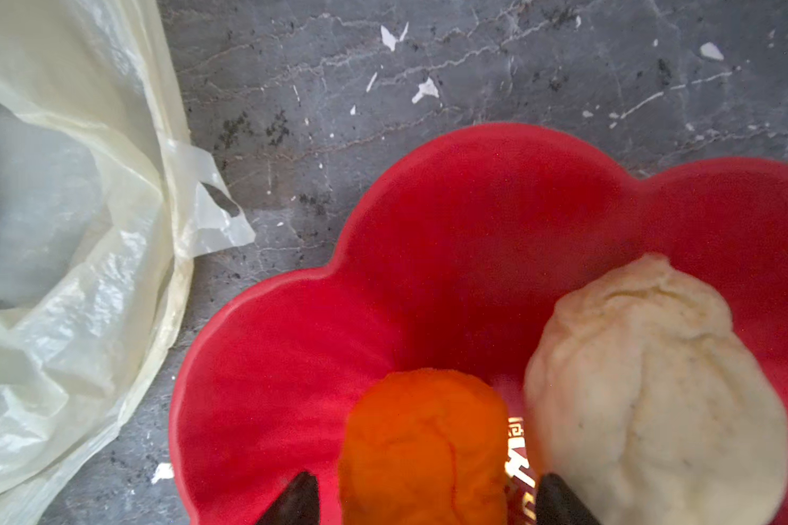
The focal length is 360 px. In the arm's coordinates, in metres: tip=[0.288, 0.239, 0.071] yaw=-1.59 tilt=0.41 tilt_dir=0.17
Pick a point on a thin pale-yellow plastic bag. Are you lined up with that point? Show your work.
Thin pale-yellow plastic bag: pixel (50, 242)
Where the gripper would land: (424, 489)
Error right in the picture ≈ -0.172 m
Error up in the picture ≈ 0.064 m
Picture right, in the arm's axes = (cos(yaw), sin(yaw)) = (cos(-1.59), sin(-1.59)) = (-0.019, -1.000)
Picture up, in the arm's axes = (-sin(yaw), cos(yaw)) = (1.000, -0.019)
Move = error right · picture right + error up · picture up = -0.172 · (-0.019, -1.000) + 0.064 · (1.000, -0.019) = (0.067, 0.171) m
Goal = tip + move = (0.288, 0.239) + (0.067, 0.171) = (0.355, 0.410) m
Length of the move = √(0.067² + 0.171²) = 0.184 m
Lined up (within 0.02 m)? 0.184 ≥ 0.02, so no
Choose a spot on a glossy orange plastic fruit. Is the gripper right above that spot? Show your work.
Glossy orange plastic fruit: pixel (425, 463)
Where the gripper would land: (424, 489)
Error right in the picture ≈ 0.001 m
Error up in the picture ≈ 0.007 m
Picture right, in the arm's axes = (cos(yaw), sin(yaw)) = (cos(-1.59), sin(-1.59)) = (-0.019, -1.000)
Picture up, in the arm's axes = (-sin(yaw), cos(yaw)) = (1.000, -0.019)
Move = error right · picture right + error up · picture up = 0.001 · (-0.019, -1.000) + 0.007 · (1.000, -0.019) = (0.007, -0.001) m
Goal = tip + move = (0.288, 0.239) + (0.007, -0.001) = (0.295, 0.238) m
Length of the move = √(0.007² + (-0.001)²) = 0.007 m
Lined up (within 0.02 m)? 0.007 < 0.02, so yes
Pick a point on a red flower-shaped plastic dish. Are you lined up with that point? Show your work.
Red flower-shaped plastic dish: pixel (282, 363)
Where the gripper would land: (424, 489)
Error right in the picture ≈ -0.049 m
Error up in the picture ≈ 0.024 m
Picture right, in the arm's axes = (cos(yaw), sin(yaw)) = (cos(-1.59), sin(-1.59)) = (-0.019, -1.000)
Picture up, in the arm's axes = (-sin(yaw), cos(yaw)) = (1.000, -0.019)
Move = error right · picture right + error up · picture up = -0.049 · (-0.019, -1.000) + 0.024 · (1.000, -0.019) = (0.025, 0.049) m
Goal = tip + move = (0.288, 0.239) + (0.025, 0.049) = (0.313, 0.288) m
Length of the move = √(0.025² + 0.049²) = 0.055 m
Lined up (within 0.02 m)? 0.055 ≥ 0.02, so no
